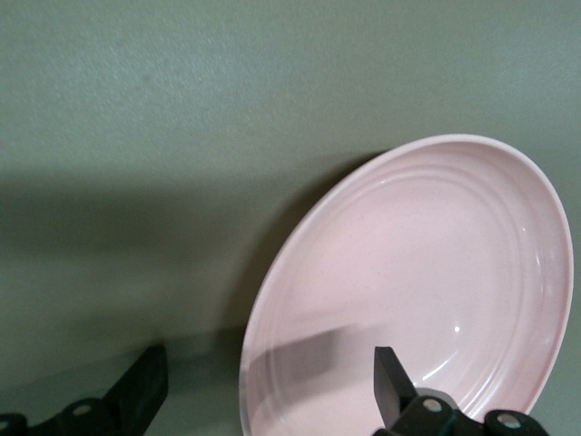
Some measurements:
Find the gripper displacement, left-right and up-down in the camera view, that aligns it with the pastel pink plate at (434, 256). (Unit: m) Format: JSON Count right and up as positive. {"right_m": 0.086, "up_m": 0.042}
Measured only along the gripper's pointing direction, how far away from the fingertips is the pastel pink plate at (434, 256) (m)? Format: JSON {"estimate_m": 0.027}
